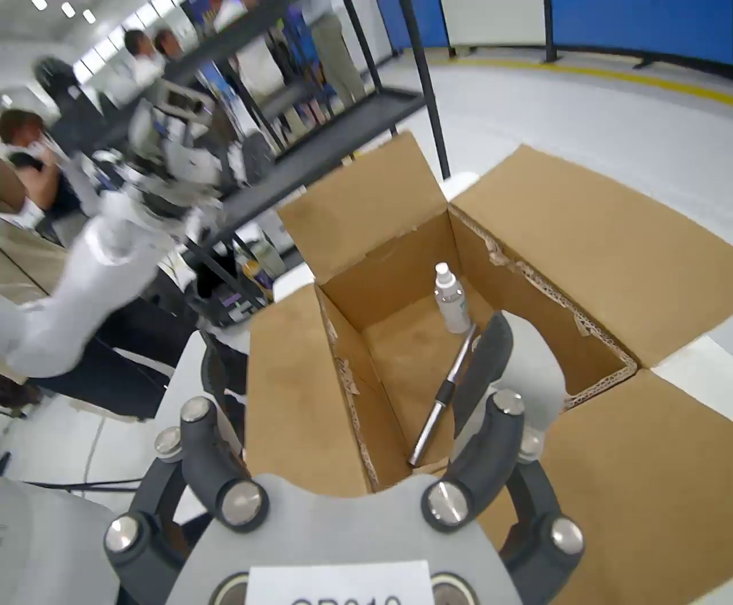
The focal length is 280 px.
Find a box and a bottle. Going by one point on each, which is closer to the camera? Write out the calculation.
Box: at (617, 280), depth: about 22.6 cm
Bottle: at (449, 290), depth: about 37.3 cm
Depths: 22.6 < 37.3
Closer to the camera: box
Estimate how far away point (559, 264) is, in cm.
26.1
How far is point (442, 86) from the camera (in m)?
2.681
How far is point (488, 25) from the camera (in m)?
2.251
